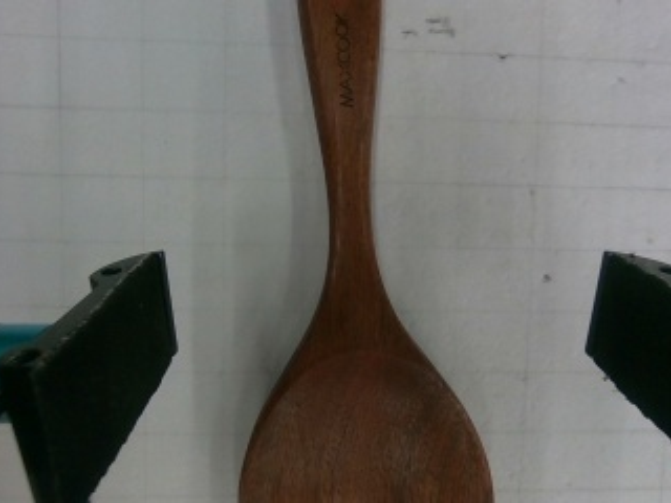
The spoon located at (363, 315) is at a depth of 13 cm.
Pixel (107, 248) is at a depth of 13 cm.
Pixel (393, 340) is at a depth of 13 cm.
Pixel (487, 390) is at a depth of 14 cm.
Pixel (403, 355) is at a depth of 13 cm.
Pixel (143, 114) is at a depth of 13 cm.
